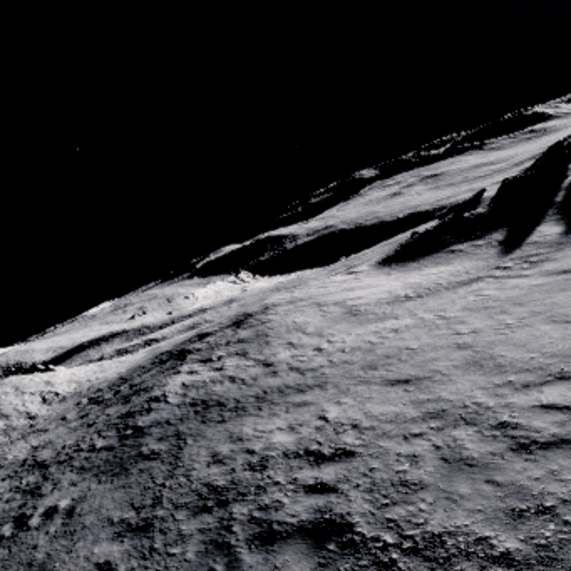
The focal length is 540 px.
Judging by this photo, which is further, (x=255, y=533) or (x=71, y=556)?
(x=71, y=556)

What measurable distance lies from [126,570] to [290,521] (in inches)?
120

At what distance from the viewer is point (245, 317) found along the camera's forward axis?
1062 inches

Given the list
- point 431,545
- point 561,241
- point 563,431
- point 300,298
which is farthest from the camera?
point 300,298

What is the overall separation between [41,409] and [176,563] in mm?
24048

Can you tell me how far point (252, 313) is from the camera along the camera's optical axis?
27.1 m

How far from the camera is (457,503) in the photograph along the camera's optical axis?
791 centimetres

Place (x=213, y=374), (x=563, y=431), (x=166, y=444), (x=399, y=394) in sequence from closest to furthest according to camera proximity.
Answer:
1. (x=563, y=431)
2. (x=399, y=394)
3. (x=166, y=444)
4. (x=213, y=374)

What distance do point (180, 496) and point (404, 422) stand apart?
15.6 ft

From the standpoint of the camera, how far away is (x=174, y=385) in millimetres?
18902

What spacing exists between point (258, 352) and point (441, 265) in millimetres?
10731

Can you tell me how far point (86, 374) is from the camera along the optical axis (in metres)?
36.5

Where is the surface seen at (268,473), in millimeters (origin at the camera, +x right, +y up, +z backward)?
(-377, -3668, -10721)

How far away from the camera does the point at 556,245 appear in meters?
21.3

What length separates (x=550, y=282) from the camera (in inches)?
653

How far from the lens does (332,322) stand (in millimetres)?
20113

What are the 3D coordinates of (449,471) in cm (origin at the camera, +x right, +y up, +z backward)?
(249, -287, -869)

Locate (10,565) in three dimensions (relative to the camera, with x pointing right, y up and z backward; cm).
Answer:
(-584, -591, -1123)

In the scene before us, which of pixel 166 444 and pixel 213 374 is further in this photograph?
pixel 213 374

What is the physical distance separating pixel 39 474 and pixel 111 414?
3486mm

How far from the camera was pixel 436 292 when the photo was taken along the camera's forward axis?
805 inches

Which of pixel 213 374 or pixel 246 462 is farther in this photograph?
pixel 213 374

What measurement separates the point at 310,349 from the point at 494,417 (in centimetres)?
851
